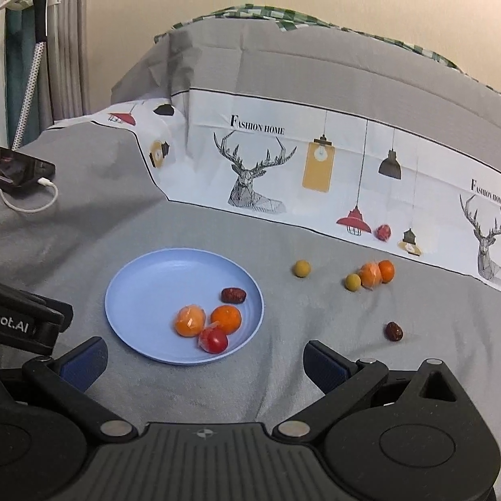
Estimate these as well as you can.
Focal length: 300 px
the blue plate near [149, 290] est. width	19.7 cm
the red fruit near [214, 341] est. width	3.3 cm
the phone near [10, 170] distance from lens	32.7 cm
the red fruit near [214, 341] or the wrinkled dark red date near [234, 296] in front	The red fruit
